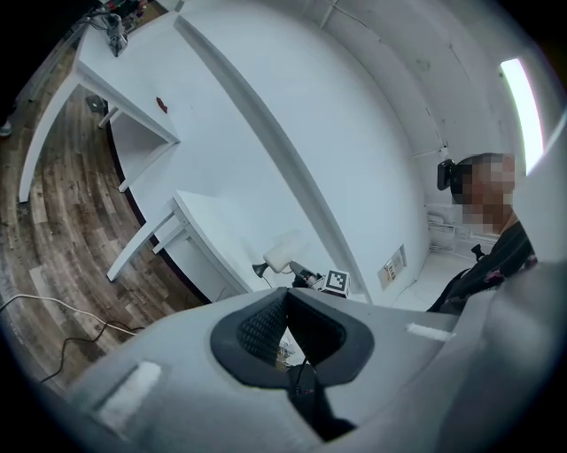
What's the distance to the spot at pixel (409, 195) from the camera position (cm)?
134.4cm
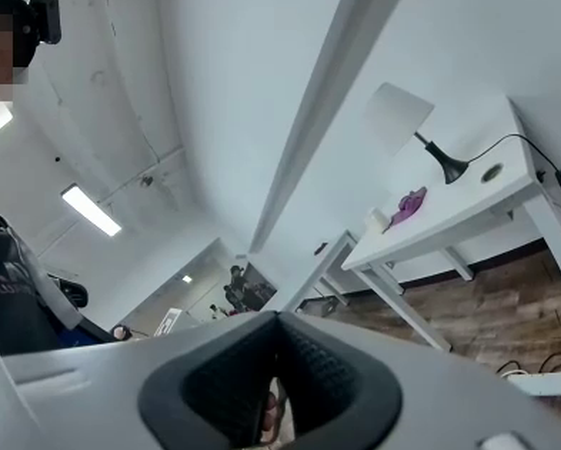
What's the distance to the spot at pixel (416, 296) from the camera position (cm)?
148.4cm
